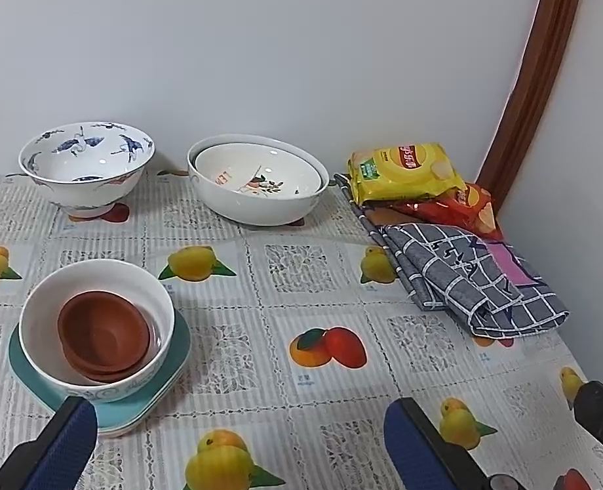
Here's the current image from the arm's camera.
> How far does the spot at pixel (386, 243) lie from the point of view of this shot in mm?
about 564 millimetres
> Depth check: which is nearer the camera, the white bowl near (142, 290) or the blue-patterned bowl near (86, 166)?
the white bowl
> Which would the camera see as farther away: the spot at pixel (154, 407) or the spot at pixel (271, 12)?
the spot at pixel (271, 12)
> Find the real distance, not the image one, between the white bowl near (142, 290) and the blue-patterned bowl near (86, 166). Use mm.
about 316 millimetres
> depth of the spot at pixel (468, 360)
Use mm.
about 447 millimetres
